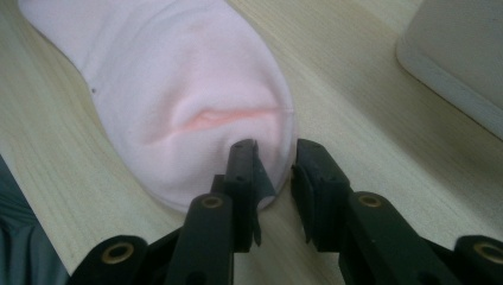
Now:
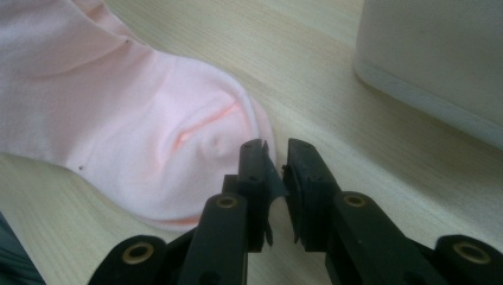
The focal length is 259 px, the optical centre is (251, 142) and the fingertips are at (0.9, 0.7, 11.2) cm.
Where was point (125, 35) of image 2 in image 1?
out of view
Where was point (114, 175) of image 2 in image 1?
[123, 124]
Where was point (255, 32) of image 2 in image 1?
out of view
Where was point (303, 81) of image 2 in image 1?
[341, 56]
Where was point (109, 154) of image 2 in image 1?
[121, 93]
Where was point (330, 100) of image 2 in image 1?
[366, 80]
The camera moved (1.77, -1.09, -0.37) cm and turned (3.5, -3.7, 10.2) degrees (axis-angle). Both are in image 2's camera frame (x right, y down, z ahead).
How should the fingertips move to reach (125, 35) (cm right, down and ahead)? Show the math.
Match in image 1: out of view, so can't triangulate
Depth by eye ≈ 15.7 cm
Right of the camera = (x − centre x) × depth ÷ focal length = (125 − 251) × 15.7 ÷ 259 = -7.6 cm
Down from the camera = (y − centre y) × depth ÷ focal length = (35 − 142) × 15.7 ÷ 259 = -6.5 cm
From the fingertips = (right, down, depth) − fingertips = (-7.6, -6.5, 15.7) − (0.9, 0.7, 11.2) = (-8.5, -7.2, 4.5) cm
Between the fingers? no
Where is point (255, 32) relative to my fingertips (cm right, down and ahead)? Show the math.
Match in image 1: out of view, so can't triangulate
Depth by eye ≈ 14.2 cm
Right of the camera = (x − centre x) × depth ÷ focal length = (255 − 251) × 14.2 ÷ 259 = 0.2 cm
Down from the camera = (y − centre y) × depth ÷ focal length = (32 − 142) × 14.2 ÷ 259 = -6.0 cm
From the fingertips = (right, down, depth) − fingertips = (0.2, -6.0, 14.2) − (0.9, 0.7, 11.2) = (-0.7, -6.7, 3.0) cm
Between the fingers? no
